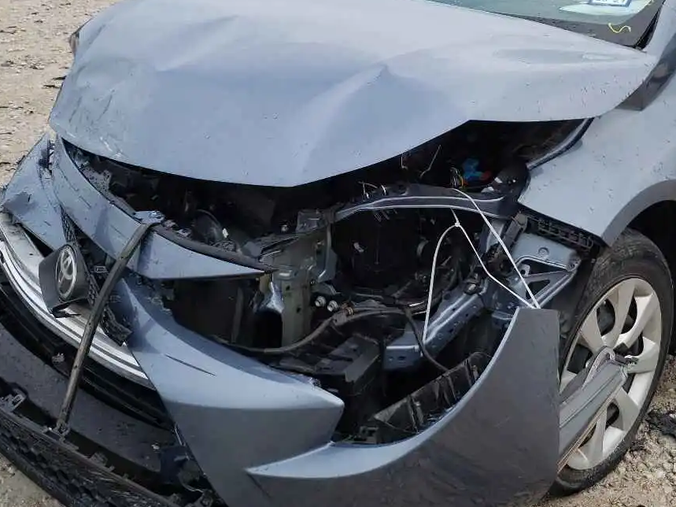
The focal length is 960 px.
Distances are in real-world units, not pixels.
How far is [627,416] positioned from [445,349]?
83 centimetres

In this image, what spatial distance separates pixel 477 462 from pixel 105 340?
2.84 feet

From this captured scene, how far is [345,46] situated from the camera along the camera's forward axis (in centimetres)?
246

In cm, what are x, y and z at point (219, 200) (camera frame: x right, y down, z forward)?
(-30, -13, 245)

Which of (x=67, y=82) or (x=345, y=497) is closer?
(x=345, y=497)

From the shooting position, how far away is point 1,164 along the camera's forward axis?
16.9ft

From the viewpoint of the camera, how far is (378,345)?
7.17 ft

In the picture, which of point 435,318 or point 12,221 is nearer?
point 435,318

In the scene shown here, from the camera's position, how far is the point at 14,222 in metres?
2.76

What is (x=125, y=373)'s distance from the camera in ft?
7.15

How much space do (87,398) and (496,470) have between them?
0.93 m

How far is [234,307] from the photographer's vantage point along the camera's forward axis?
2.25 metres

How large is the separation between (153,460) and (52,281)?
0.52m

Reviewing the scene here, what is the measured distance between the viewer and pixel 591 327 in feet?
7.95

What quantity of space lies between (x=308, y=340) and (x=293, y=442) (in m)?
0.25

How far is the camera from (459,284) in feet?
7.41

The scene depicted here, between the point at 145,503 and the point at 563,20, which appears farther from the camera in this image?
the point at 563,20

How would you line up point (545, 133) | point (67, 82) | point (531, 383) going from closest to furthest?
1. point (531, 383)
2. point (545, 133)
3. point (67, 82)

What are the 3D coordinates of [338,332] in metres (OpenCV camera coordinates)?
(0.00, 0.18, 2.21)

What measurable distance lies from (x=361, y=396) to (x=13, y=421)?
79 centimetres

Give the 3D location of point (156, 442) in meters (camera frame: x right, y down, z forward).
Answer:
(-0.39, 0.41, 2.16)

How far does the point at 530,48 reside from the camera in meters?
2.47

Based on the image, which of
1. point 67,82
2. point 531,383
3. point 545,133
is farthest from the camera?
point 67,82
